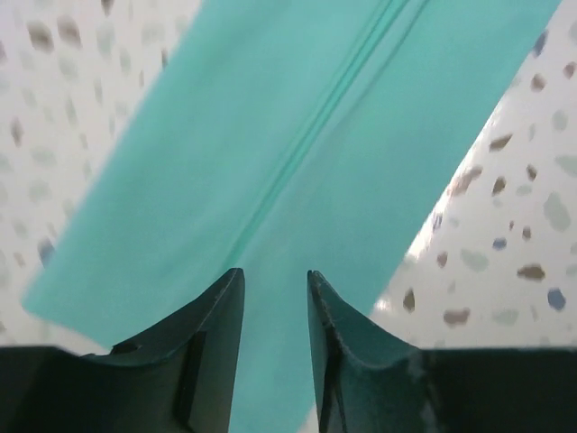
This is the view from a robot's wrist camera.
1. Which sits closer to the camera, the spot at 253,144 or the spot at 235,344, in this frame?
the spot at 235,344
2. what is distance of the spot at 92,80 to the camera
26.4 cm.
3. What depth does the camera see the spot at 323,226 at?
The camera is 25.7 cm from the spot at 323,226.
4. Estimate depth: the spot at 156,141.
Depth: 26.2 cm.
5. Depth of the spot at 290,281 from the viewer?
Depth: 25.8 cm.
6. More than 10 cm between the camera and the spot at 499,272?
yes
